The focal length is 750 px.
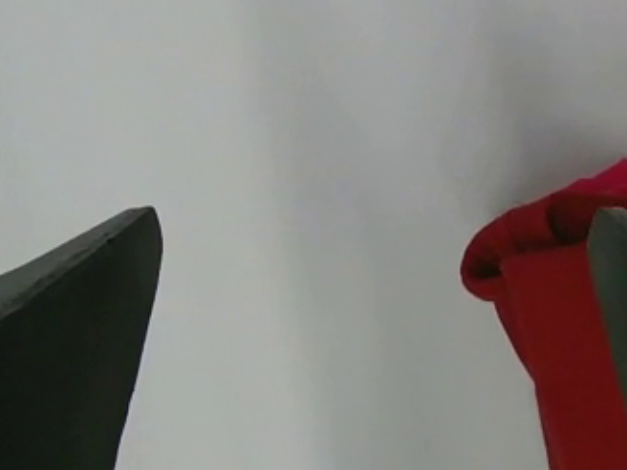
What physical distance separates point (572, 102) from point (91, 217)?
289 mm

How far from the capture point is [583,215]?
31.1cm

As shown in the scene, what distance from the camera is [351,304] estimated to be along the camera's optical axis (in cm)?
38.4

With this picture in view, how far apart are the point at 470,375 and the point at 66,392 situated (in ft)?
0.900

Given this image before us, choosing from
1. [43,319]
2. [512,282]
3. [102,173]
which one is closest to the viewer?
[43,319]

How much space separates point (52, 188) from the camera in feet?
1.552

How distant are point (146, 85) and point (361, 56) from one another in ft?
0.440

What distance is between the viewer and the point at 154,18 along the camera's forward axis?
431 mm

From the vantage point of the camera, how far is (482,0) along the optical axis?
14.00 inches

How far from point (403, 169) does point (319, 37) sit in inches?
3.43

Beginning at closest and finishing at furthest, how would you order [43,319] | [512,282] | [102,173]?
[43,319], [512,282], [102,173]

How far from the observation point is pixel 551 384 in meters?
0.316

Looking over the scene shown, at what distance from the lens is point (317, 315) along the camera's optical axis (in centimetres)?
39.1

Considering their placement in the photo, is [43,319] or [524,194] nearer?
[43,319]

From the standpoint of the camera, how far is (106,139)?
44.9 centimetres

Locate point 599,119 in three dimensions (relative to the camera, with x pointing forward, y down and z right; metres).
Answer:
(0.336, -0.054, 0.135)

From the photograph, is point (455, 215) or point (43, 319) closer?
point (43, 319)

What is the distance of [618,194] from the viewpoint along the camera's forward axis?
0.308 meters

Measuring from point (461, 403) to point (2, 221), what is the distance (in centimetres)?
31.4

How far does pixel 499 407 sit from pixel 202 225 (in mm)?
186

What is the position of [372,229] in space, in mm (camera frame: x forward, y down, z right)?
(379, -4, 30)

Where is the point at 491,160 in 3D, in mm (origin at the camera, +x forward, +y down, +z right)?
(356, -37, 87)

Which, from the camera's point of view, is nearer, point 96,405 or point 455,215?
point 96,405
